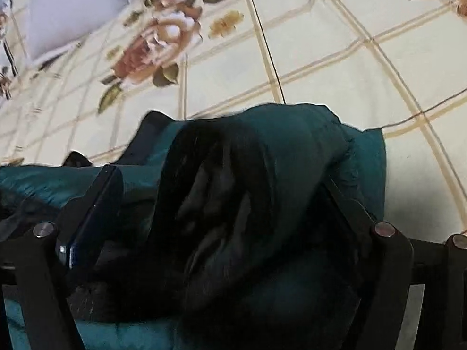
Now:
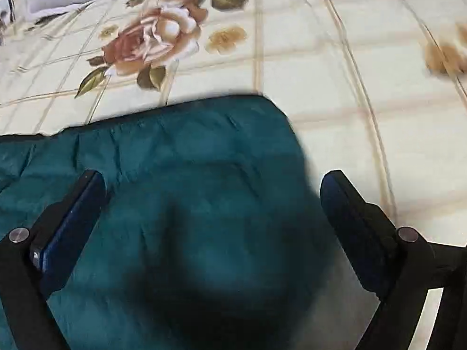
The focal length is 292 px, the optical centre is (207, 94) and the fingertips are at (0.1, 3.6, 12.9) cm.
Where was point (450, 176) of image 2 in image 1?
[461, 72]
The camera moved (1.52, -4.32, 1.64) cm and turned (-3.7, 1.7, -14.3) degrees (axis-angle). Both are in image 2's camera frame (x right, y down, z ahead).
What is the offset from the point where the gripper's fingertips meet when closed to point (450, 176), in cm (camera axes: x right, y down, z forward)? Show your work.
Match in image 1: (461, 72)
Lens distortion: too large to triangulate
Estimated depth ≈ 16.2 cm
Right of the camera ≈ 18.9 cm
Down from the camera ≈ 6.4 cm
From the fingertips = (right, down, depth) − fingertips = (18.9, 6.4, 16.2) − (0.1, 3.6, 12.9) = (18.8, 2.8, 3.3) cm
Between the fingers? no
